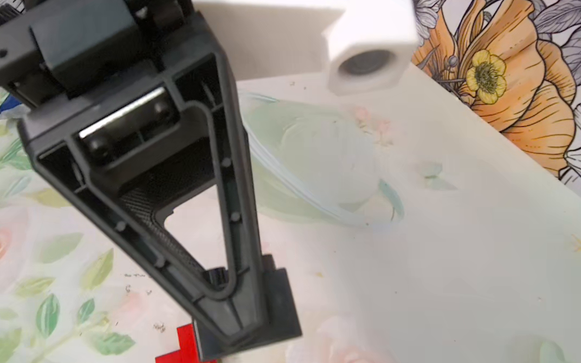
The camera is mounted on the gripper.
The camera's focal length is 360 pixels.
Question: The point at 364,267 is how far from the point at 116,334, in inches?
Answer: Roughly 9.1 inches in a straight line.

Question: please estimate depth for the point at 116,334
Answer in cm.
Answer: It's roughly 29.0 centimeters from the lens.

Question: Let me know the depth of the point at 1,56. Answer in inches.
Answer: Somewhere near 3.8 inches.

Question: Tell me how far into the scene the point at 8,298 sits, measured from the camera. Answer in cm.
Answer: Roughly 29.6 centimeters.

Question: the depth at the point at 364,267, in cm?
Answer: Approximately 36.0 centimeters.

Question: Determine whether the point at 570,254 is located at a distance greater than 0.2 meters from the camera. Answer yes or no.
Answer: Yes

